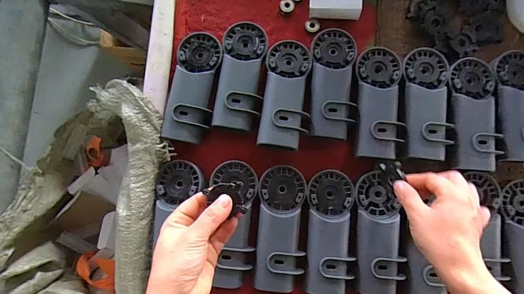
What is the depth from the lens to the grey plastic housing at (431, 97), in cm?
41.1
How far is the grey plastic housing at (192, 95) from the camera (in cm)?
41.5
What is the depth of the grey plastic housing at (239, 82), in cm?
41.4
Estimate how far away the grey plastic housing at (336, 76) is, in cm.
41.6
